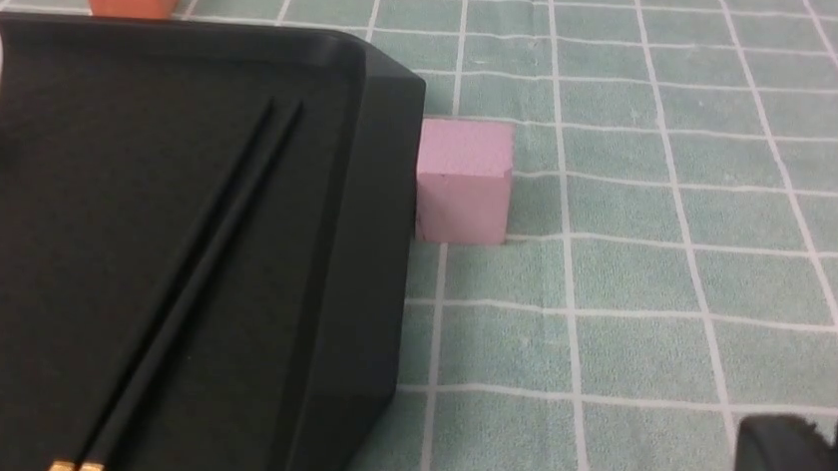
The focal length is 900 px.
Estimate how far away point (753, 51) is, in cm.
47.2
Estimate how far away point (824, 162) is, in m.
0.398
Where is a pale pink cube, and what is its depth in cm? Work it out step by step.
Pixel: (462, 183)
Opposite edges: (460, 243), (467, 120)
Apparent size = √((467 − 460)² + (243 − 120)²) = 123 px
True size ≈ 4.8 cm
Distance from the camera = focal length × true size ÷ apparent size = 900 × 4.8 ÷ 123 = 35.1 cm
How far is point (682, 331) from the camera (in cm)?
31.7
